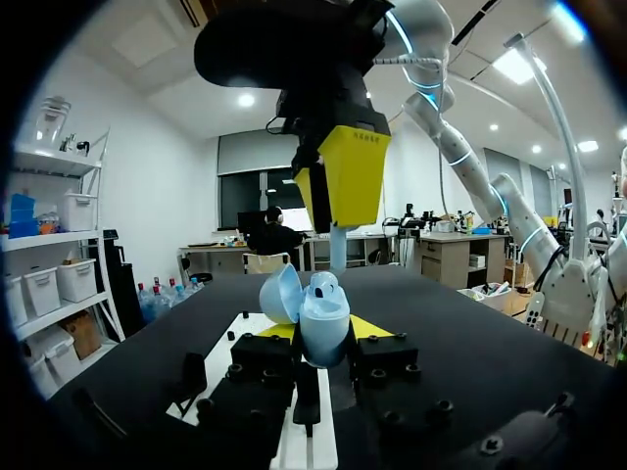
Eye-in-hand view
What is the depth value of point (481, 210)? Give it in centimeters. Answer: About 52.5 cm from the camera.
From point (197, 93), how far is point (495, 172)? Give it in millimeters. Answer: 4933 mm or so.
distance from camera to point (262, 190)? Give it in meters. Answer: About 2.941 m.
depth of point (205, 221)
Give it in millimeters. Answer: Roughly 2789 mm.
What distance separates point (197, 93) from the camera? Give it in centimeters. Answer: Roughly 153.5 cm from the viewpoint.
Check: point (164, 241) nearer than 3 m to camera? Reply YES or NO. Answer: YES.
